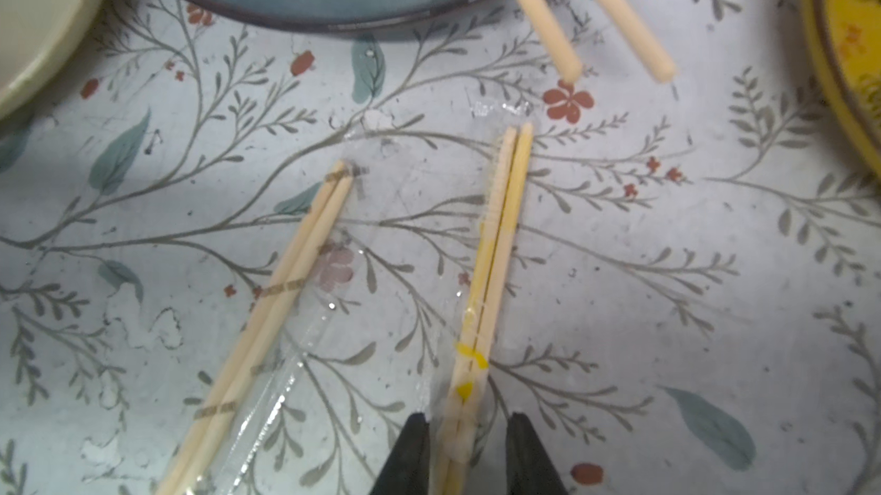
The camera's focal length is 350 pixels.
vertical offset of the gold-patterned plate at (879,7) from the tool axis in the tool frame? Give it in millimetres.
Move 98 mm up.

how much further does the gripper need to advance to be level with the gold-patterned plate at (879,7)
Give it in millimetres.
55 mm more.

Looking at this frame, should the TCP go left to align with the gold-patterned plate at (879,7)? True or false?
false

